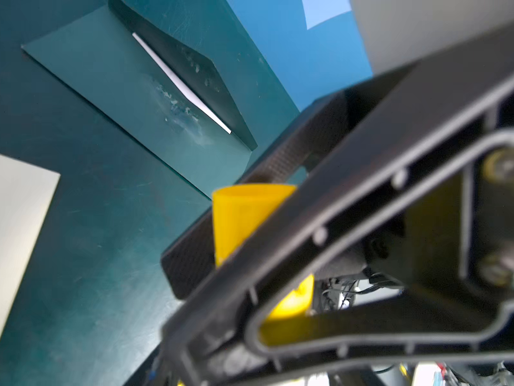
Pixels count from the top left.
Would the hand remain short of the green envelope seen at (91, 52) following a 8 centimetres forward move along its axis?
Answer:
yes
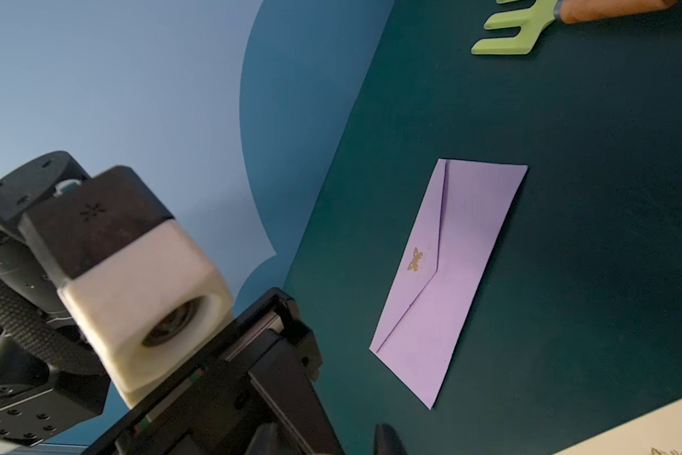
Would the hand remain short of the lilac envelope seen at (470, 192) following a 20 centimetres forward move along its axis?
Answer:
yes
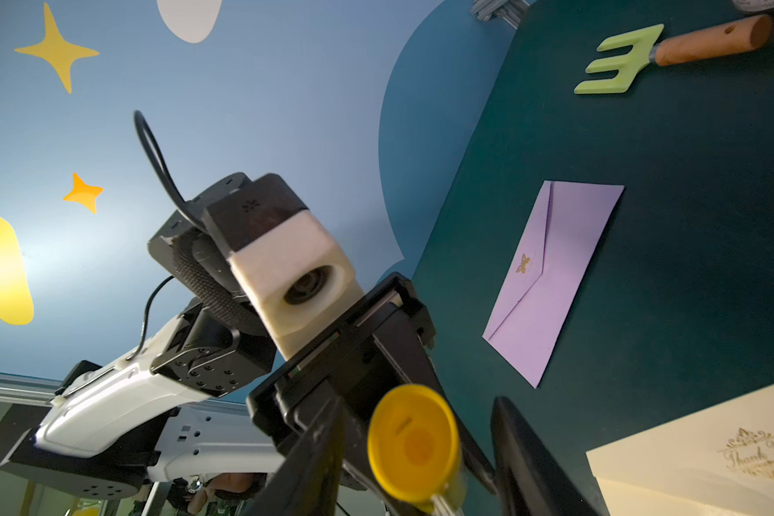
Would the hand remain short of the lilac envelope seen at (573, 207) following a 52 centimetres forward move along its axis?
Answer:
no
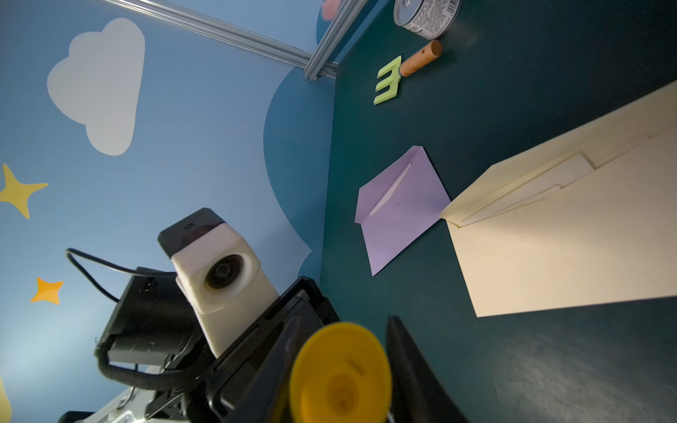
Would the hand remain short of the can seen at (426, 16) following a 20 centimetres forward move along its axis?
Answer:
yes
